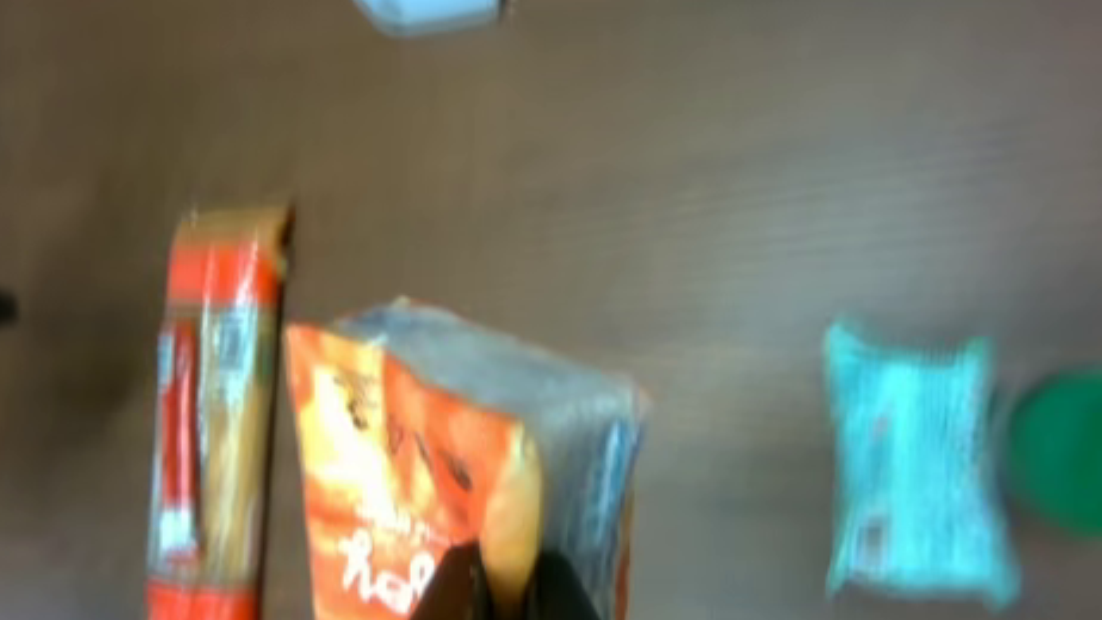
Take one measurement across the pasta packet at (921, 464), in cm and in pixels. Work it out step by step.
Physical span ≈ 12.0 cm
Endpoints: (920, 353), (923, 596)
Span in pixels = √((923 − 920)² + (596 − 353)²) = 243 px
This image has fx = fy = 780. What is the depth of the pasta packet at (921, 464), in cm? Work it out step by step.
Depth = focal length × physical span / span in pixels = 780 × 12.0 / 243 = 38.5 cm
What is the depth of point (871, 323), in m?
0.40
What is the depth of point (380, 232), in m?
0.52
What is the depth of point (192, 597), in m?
0.50
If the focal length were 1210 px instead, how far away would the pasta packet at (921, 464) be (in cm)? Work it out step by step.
Depth = focal length × physical span / span in pixels = 1210 × 12.0 / 243 = 59.8 cm
